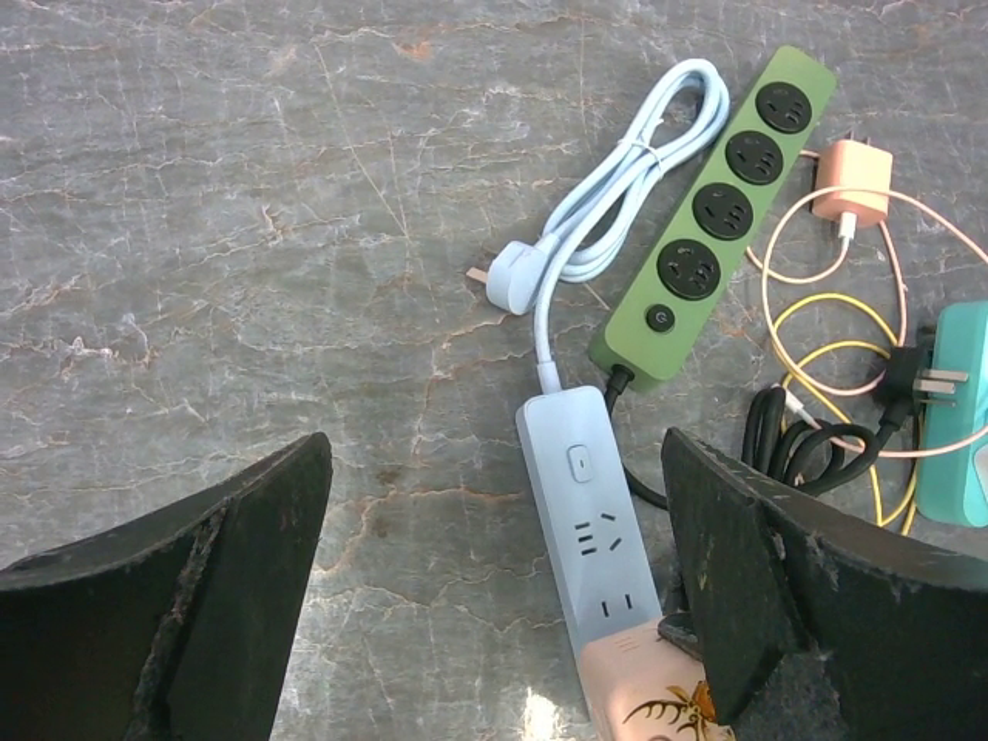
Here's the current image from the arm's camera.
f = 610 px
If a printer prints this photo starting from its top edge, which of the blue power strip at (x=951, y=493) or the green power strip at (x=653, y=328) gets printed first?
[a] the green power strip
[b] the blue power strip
[a]
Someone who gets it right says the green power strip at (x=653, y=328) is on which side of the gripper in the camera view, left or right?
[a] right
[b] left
[a]
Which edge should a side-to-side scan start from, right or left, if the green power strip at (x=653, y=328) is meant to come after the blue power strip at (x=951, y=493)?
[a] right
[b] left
[a]
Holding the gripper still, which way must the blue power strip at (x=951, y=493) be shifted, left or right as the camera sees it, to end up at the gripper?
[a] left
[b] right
[a]
